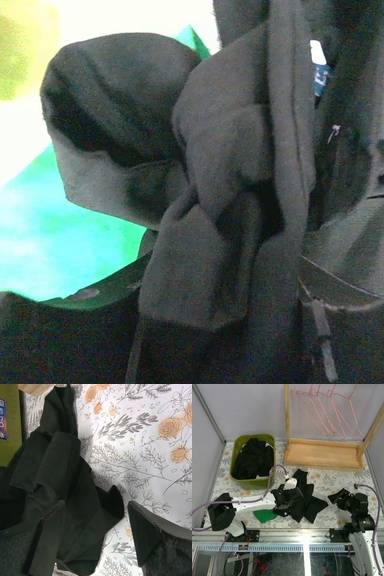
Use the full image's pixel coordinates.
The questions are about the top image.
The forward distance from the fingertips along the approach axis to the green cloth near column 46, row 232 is 3.6 centimetres.
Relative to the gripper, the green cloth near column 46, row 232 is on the left.
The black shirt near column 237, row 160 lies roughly 6.9 centimetres from the fingertips.
